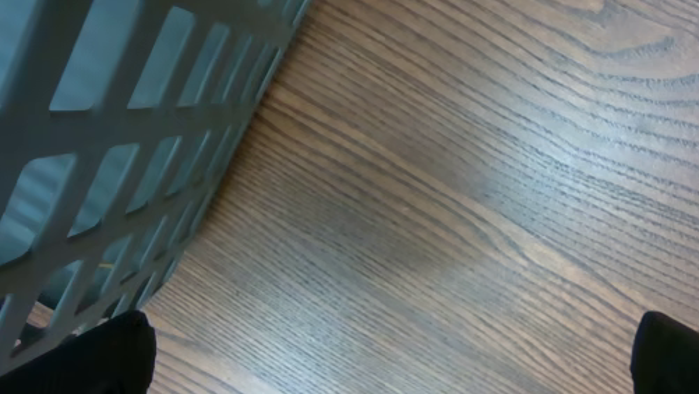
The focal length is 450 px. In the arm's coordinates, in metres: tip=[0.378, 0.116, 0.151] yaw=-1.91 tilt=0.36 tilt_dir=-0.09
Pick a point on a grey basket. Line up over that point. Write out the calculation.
Grey basket: at (67, 241)
Going straight down, the gripper lands at: (412, 208)
Gap right in the image: about -0.082 m
Gap up in the image: about 0.015 m (measured parallel to the ground, though from here the point appears below the landing spot)
Image right, in the arm's axes = (cos(yaw), sin(yaw)) = (cos(-1.91), sin(-1.91)) = (-0.333, -0.943)
Image up, in the arm's axes = (-sin(yaw), cos(yaw)) = (0.943, -0.333)
Move = gap right * image right + gap up * image up = -0.082 * (-0.333, -0.943) + 0.015 * (0.943, -0.333) = (0.041, 0.072) m
Target = tip + move = (0.378, 0.116) + (0.041, 0.072) = (0.419, 0.188) m
Distance to move = sqrt(0.041^2 + 0.072^2) = 0.083 m
Lined up before moving (within 0.02 m)? 0.083 >= 0.02, so no
